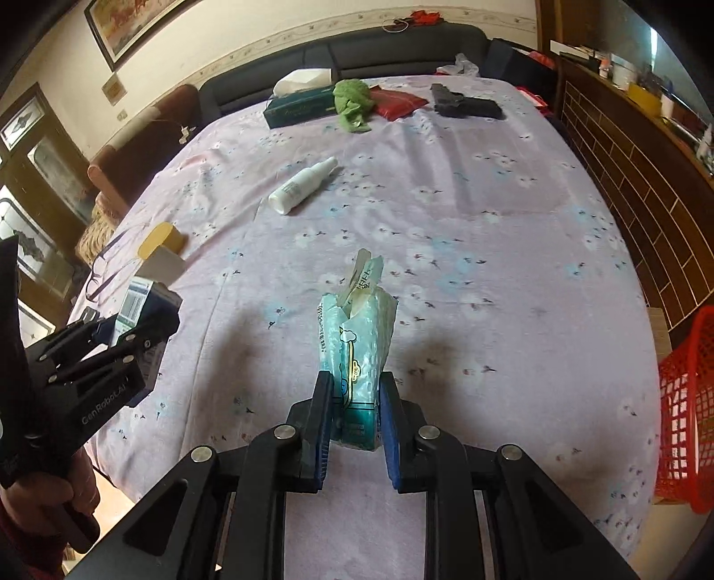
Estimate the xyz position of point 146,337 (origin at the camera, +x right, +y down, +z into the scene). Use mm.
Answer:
(-124, 18, 130)

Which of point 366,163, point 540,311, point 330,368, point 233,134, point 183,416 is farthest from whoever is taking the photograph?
point 233,134

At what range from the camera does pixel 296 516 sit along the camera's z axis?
0.467ft

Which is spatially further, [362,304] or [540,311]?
[540,311]

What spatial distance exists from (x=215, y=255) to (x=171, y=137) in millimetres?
1748

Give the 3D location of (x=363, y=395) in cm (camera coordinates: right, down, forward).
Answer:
(0.4, 3.4, 10.3)

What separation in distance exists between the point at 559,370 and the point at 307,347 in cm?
19.0

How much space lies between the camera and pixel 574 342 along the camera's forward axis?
15.4 cm

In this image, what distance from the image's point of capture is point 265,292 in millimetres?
241

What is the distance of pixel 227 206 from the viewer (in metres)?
0.33

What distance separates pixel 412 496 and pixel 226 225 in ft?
1.12

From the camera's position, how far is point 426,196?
255mm

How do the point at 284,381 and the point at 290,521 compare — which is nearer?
the point at 290,521

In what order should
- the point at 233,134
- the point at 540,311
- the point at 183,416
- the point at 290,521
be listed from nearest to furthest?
the point at 290,521 → the point at 540,311 → the point at 183,416 → the point at 233,134

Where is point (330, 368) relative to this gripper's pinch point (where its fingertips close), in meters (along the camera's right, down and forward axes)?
(-0.010, -0.012, -0.020)

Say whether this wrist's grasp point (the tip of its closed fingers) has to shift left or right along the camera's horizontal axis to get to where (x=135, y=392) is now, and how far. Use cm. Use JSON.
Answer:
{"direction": "left", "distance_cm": 10.9}

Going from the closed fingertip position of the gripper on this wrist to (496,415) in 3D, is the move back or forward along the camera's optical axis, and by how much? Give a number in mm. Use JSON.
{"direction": "forward", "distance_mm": 21}

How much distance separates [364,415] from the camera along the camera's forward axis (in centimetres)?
10.1

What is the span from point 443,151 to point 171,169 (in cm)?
61.0

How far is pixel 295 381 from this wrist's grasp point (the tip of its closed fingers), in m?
0.08

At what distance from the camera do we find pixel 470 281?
20.0cm

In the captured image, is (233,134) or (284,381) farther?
(233,134)

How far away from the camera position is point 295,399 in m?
0.19

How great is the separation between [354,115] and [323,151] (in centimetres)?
9.7

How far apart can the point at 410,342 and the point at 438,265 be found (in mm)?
70

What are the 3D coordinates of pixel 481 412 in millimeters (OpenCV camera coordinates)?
(84, 68, 154)

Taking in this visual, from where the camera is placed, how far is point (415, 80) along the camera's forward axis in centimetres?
45.5
